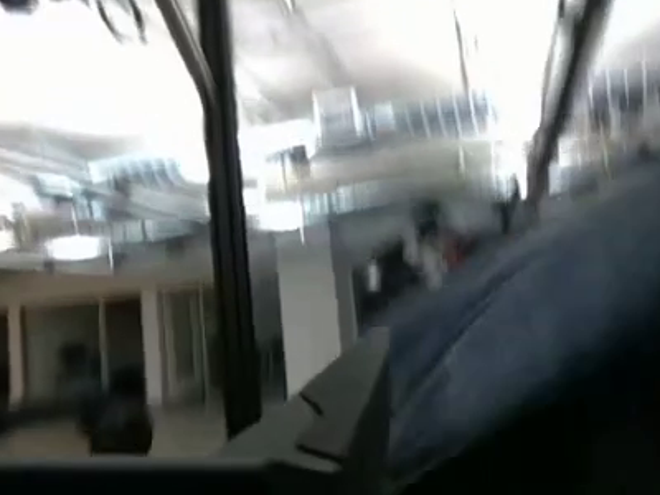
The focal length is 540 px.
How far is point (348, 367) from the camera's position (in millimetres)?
84

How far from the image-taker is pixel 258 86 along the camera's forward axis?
385.8 cm

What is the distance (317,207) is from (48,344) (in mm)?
2843

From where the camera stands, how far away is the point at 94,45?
3268 millimetres

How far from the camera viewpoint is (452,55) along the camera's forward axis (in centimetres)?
361.9

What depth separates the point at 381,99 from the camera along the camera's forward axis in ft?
13.323

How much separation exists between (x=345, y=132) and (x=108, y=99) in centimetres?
170.3

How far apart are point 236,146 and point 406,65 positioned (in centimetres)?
328.5

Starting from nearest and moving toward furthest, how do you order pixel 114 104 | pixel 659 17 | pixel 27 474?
pixel 27 474 → pixel 659 17 → pixel 114 104

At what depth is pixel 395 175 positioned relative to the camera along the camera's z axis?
476.8cm

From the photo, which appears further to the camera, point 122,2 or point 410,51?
point 410,51

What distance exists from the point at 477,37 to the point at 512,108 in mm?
882

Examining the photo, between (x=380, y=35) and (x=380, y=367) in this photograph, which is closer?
(x=380, y=367)

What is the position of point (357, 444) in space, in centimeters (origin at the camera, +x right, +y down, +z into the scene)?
(0.4, 2.4, 6.5)

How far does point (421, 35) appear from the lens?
3.412 metres

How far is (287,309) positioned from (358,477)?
5201mm

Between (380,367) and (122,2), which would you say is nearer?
(380,367)

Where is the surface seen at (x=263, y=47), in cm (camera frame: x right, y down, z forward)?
(-41.1, -127.1, 344.8)

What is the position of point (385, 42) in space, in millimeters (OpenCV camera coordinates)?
(371, -1346, 3471)

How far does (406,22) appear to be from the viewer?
10.796ft

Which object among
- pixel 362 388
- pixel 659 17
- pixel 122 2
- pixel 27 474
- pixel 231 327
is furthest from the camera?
pixel 659 17

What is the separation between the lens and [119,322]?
5308mm

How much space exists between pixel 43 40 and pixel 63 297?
2.784m
